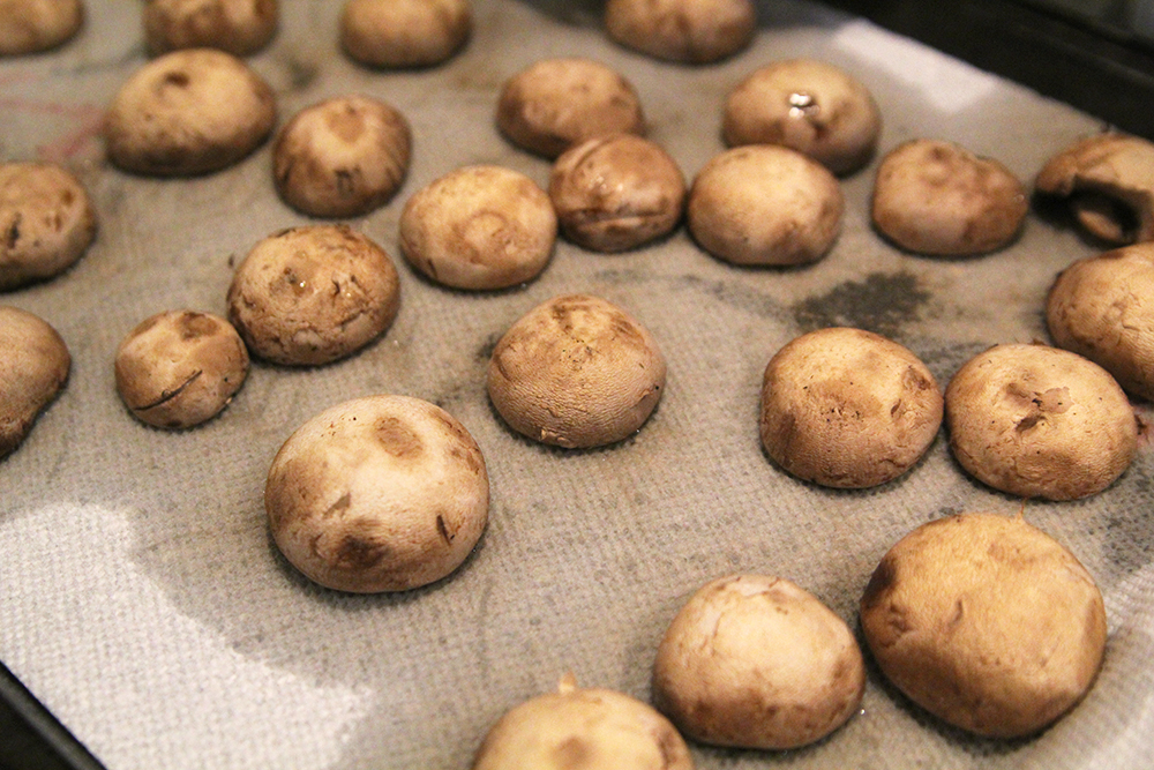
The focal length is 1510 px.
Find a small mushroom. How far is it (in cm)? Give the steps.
Position in the image: (377, 494)
Edges: (267, 510), (488, 480)
Size in the image = sqrt((488 - 267)^2 + (510 - 480)^2) = 223 px
True size: about 3.9 cm
Depth = focal length * true size / size in the image = 1510 * 3.9 / 223 = 26.4 cm
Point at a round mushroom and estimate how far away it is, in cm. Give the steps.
Position in the image: (986, 623)
Edges: (873, 575), (1096, 672)
Size in the image = sqrt((1096 - 873)^2 + (672 - 575)^2) = 243 px
True size: about 4.1 cm
Depth = focal length * true size / size in the image = 1510 * 4.1 / 243 = 25.5 cm
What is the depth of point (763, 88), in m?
0.343
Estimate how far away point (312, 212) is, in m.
0.336
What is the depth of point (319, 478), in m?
0.265
